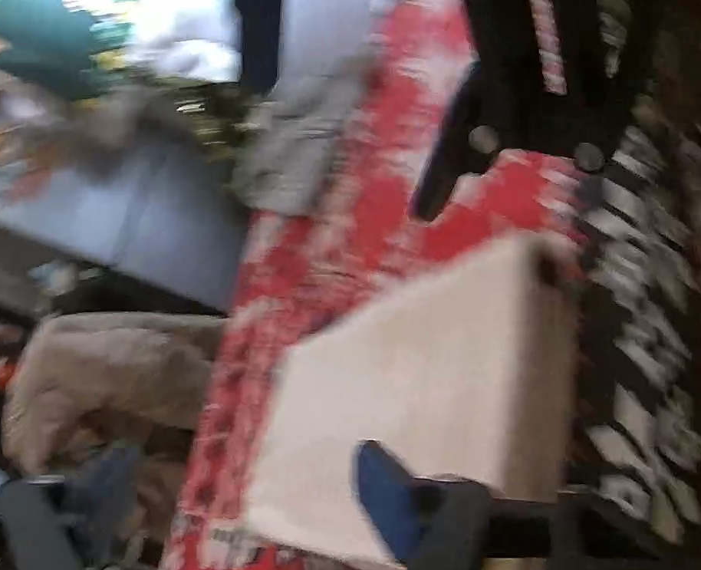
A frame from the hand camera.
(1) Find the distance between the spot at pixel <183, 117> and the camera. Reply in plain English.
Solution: I'd say 1.72 meters.
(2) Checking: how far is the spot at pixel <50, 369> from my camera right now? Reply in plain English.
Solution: Its depth is about 1.07 meters.
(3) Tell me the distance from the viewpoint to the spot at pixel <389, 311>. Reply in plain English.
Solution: The depth is 0.29 meters.
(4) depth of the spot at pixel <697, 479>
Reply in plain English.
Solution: It's roughly 0.17 meters from the lens.
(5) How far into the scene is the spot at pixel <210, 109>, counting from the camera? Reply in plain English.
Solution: About 1.59 meters from the camera.
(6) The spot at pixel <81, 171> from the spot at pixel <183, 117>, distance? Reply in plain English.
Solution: Roughly 0.37 meters.
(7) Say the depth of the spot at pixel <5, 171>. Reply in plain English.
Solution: Approximately 1.51 meters.
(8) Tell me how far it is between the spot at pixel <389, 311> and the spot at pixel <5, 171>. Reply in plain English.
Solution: Around 1.67 meters.
